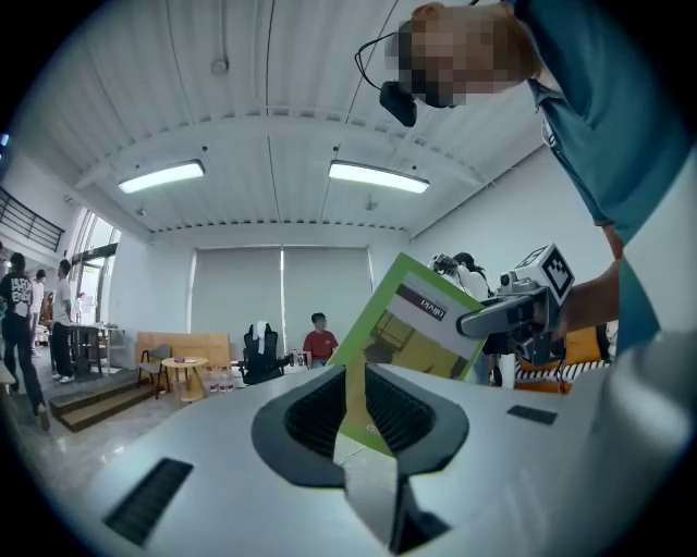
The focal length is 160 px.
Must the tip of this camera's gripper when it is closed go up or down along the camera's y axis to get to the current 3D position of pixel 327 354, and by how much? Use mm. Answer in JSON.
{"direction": "down", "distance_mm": 1021}

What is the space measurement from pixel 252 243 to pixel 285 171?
4.977 ft

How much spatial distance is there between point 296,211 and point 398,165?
1676 mm

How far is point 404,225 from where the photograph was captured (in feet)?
10.853

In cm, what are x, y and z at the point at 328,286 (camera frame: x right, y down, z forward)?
(-41.8, 7.8, 303.0)

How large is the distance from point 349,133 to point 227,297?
2.988 metres

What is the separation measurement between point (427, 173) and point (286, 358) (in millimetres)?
3483

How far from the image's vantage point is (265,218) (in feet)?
8.220

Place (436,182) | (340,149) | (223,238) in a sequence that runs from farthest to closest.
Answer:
(223,238) → (436,182) → (340,149)

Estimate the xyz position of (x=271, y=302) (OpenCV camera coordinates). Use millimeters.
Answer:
(-1384, 359, 2702)

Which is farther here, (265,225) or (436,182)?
(265,225)

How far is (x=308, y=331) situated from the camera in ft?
9.132

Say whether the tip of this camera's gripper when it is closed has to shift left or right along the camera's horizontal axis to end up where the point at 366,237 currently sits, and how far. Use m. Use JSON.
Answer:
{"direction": "right", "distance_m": 0.310}

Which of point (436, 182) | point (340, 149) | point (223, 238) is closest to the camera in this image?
point (340, 149)

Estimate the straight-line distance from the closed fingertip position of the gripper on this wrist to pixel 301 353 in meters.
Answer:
2.833

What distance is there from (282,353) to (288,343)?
19.6 cm

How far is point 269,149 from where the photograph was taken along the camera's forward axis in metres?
1.328

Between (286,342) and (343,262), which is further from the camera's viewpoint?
(343,262)

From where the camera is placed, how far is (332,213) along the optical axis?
2694mm

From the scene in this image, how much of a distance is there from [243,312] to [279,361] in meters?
1.061

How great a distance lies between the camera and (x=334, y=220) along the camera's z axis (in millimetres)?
2917

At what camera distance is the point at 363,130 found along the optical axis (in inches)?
48.34

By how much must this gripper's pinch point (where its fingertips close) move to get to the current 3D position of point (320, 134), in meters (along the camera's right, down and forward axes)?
(-0.274, -1.369, 1.040)

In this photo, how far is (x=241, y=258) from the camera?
105.04 inches

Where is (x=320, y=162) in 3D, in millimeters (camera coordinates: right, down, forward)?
(-345, -1379, 1623)

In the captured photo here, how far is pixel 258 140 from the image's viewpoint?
1196 millimetres

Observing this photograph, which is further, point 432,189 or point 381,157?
point 432,189
